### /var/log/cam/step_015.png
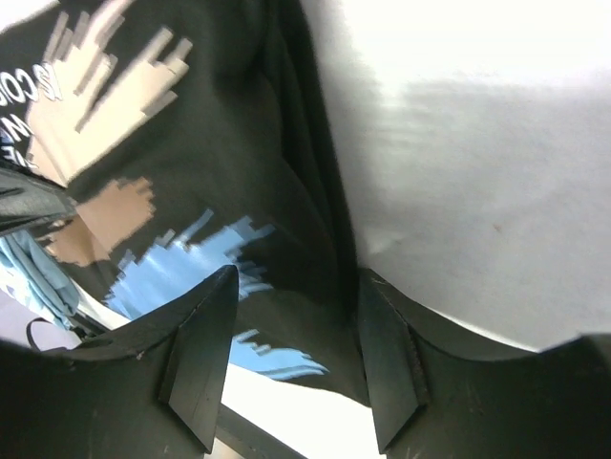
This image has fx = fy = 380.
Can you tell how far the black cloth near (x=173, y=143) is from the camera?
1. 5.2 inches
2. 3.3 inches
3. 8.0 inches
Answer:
1
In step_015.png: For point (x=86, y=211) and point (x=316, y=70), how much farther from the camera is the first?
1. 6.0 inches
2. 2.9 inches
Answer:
2
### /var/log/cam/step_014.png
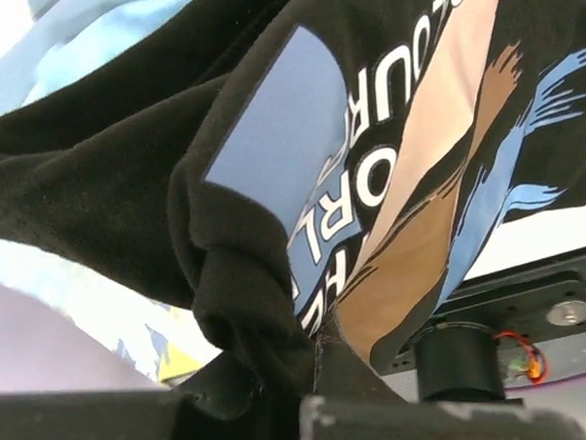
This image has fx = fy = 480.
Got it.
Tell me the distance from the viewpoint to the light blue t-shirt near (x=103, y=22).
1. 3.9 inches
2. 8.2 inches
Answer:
2
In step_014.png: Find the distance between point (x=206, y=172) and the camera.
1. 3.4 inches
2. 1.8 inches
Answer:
1
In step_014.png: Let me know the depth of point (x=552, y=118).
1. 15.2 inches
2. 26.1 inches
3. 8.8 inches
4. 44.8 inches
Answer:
3
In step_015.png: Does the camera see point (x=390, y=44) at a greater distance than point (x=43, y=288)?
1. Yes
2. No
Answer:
2
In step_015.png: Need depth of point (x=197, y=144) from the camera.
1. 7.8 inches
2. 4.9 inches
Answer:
2
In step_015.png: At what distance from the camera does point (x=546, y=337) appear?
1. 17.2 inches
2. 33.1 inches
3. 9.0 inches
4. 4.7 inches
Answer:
4
